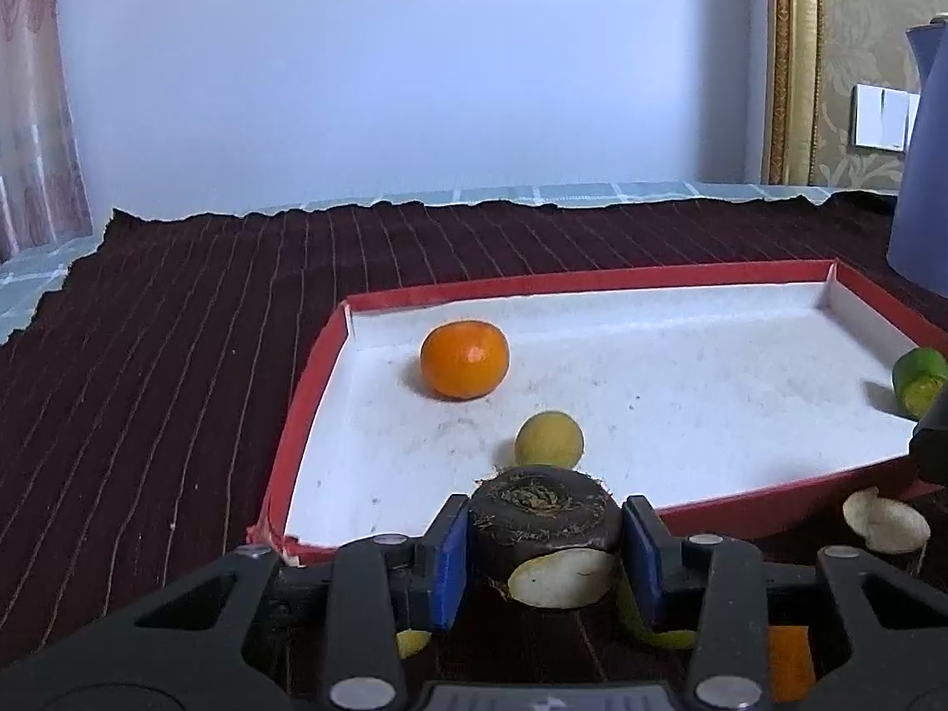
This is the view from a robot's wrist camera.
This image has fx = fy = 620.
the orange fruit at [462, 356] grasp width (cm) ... 4.3
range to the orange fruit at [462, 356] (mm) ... 297
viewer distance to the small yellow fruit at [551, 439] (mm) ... 245
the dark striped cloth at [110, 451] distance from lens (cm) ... 26.6
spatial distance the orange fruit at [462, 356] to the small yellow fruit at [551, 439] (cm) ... 7.5
